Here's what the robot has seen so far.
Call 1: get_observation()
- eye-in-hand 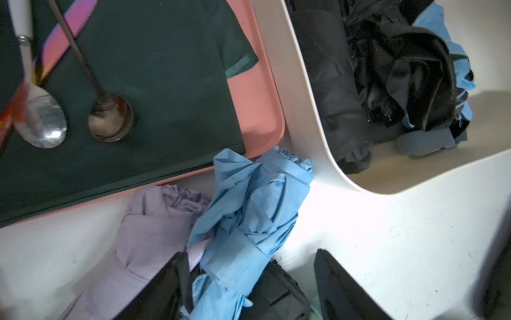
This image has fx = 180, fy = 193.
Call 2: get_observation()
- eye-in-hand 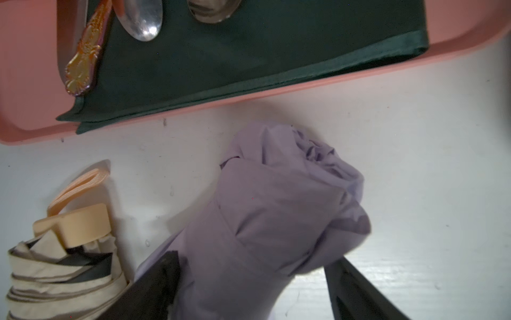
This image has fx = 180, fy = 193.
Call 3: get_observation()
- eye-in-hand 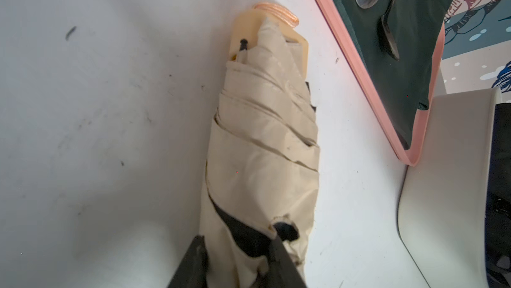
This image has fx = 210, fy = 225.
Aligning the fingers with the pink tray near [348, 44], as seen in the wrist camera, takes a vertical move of 60 mm up.
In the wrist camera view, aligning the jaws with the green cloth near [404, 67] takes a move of 215 mm to the right and 22 mm up.
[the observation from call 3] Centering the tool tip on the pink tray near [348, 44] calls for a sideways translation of 97 mm to the right.
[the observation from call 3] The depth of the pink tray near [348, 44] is 187 mm.
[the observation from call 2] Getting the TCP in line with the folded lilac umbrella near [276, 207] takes 10 mm to the right and 38 mm up.
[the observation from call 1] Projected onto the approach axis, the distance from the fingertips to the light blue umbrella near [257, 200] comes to 44 mm.
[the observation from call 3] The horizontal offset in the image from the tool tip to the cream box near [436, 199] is 244 mm to the right.
